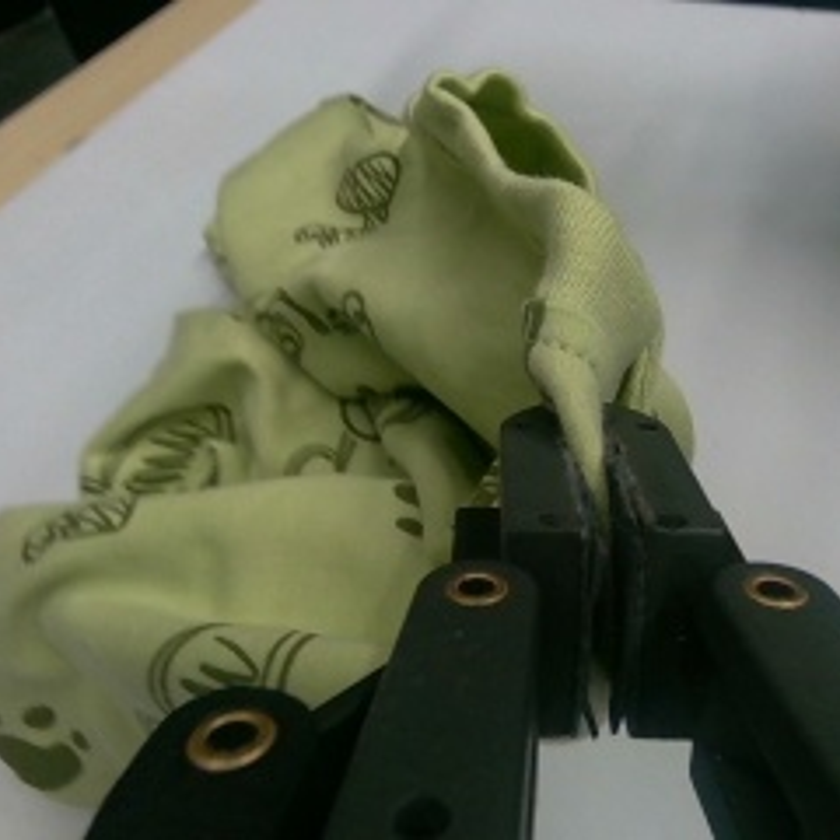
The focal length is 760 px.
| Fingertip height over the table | 13cm |
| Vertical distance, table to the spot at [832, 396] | 0cm |
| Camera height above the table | 22cm |
